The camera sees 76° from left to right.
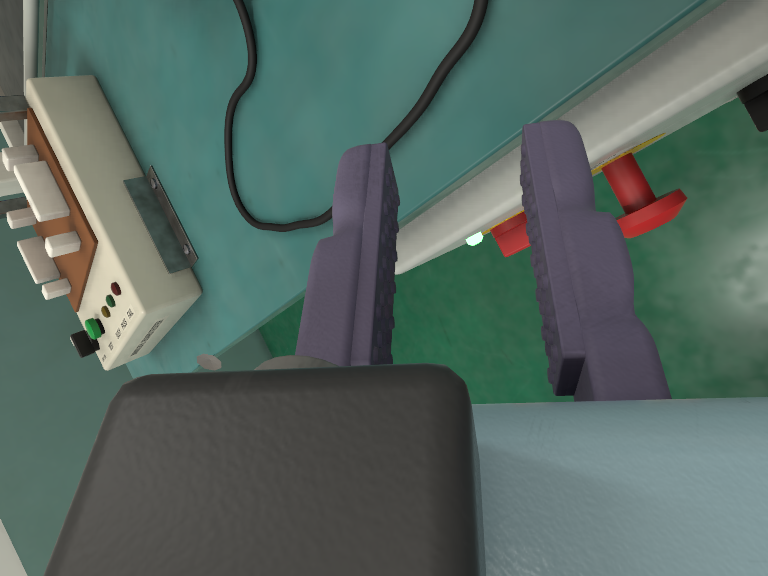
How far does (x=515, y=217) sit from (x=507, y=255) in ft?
0.108

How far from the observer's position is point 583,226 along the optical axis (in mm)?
84

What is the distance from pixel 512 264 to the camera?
1093 millimetres

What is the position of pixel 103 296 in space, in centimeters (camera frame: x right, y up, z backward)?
(-26.6, -0.8, -46.5)

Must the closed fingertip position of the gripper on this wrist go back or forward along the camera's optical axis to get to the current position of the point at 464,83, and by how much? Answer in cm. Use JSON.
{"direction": "forward", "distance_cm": 7.0}

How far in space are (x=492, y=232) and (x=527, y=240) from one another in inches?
0.86

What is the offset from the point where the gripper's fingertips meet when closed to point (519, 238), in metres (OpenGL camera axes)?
(0.082, 0.003, -0.193)

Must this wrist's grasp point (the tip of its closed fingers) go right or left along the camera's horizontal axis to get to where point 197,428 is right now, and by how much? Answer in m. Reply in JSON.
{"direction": "left", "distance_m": 0.018}

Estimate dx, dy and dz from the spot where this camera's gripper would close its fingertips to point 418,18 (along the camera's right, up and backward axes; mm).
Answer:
(11, 76, -75)

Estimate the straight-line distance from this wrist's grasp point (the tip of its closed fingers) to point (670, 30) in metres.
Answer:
0.100

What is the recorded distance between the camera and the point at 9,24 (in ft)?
2.015

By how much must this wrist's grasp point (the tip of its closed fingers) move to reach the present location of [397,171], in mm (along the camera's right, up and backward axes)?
(3, 25, -109)

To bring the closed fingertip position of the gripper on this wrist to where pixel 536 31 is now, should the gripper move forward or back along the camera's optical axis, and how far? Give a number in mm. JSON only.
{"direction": "forward", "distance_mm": 46}

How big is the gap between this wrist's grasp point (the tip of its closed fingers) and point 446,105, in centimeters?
9.3

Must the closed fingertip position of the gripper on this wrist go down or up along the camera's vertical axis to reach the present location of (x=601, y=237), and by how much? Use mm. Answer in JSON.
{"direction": "down", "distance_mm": 20}

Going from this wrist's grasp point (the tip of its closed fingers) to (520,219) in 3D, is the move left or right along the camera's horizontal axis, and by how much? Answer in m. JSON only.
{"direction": "right", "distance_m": 0.079}

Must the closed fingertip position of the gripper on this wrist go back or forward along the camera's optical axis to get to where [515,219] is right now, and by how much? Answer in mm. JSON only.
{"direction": "forward", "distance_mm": 179}

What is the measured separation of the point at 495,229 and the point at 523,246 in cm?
2.2

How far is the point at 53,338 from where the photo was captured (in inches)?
65.98

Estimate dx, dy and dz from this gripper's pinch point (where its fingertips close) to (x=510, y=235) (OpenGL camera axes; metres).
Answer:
(0.078, 0.005, -0.197)
